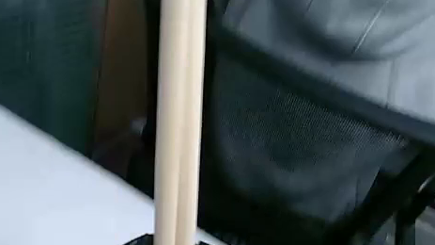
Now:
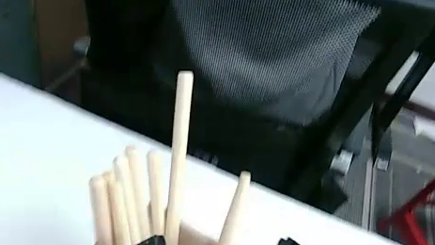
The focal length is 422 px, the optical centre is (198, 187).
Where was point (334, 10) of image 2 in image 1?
[363, 134]
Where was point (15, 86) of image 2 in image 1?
[82, 164]
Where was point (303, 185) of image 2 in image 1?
out of view
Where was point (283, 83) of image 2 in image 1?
[312, 185]
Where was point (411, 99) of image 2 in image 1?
out of view
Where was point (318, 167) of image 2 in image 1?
out of view
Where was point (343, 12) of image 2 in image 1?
[370, 137]
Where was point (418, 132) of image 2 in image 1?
out of view
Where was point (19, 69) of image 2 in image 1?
[74, 135]
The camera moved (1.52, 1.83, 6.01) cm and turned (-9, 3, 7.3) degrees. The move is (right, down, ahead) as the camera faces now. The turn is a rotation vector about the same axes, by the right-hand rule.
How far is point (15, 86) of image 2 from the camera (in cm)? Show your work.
Same point in image 1: (82, 164)
Lens distortion: small
Corrected for the turn = (82, 164) rotated by (9, -3, -7.3) degrees = (49, 113)
Shift in x = 49 - 15 = 34 px
Pixels from centre = 49 - 198 = -149 px
Depth = (focal length * move right - pixels from centre * move ahead) / shift = (422 * 1.52 - (-149) * 6.01) / 34 = (641.44 - (-895.49)) / 34 = 1536.93 / 34 = 45.2 cm
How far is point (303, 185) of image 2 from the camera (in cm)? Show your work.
Same point in image 1: out of view, so can't triangulate
Depth by eye: about 70.3 cm
